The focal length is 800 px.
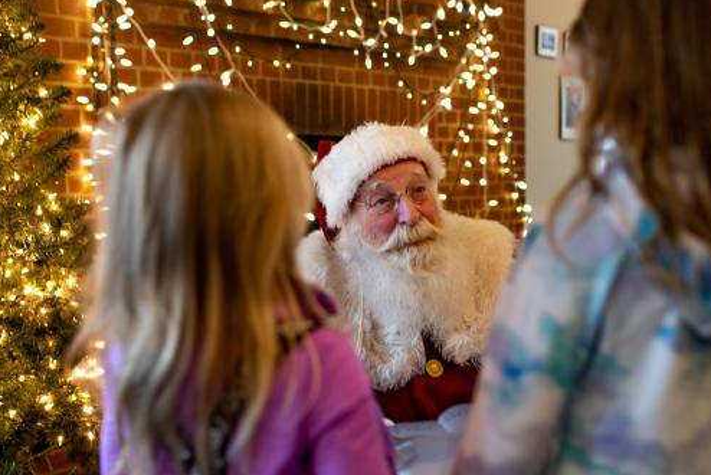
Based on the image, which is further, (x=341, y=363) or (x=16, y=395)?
(x=16, y=395)

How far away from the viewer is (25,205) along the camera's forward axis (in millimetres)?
2231

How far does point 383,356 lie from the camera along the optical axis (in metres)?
2.11

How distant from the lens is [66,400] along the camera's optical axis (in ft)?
7.66

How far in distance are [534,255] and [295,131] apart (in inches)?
115

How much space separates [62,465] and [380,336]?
4.55 ft

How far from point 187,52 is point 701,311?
9.20ft

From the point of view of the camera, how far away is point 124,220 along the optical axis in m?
0.85

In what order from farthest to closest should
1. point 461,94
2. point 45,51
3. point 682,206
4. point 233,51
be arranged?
point 461,94
point 233,51
point 45,51
point 682,206

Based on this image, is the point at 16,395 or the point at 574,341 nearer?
the point at 574,341

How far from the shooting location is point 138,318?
2.78 feet

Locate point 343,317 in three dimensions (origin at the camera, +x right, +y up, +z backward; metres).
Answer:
(-0.03, -0.21, -2.15)

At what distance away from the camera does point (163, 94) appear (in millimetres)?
877

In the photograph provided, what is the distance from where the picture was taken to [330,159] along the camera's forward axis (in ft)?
8.01

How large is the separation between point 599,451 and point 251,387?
38 centimetres

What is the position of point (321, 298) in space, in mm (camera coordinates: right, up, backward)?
(-41, -73, -959)

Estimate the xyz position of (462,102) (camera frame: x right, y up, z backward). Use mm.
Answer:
(612, 767, -4614)

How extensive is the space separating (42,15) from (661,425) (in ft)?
8.63

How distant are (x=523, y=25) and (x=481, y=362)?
11.2ft

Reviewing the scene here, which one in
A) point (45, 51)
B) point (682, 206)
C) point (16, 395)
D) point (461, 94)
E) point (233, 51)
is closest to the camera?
point (682, 206)

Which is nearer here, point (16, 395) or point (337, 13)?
point (16, 395)

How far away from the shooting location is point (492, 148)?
15.9ft

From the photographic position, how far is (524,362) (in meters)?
0.86
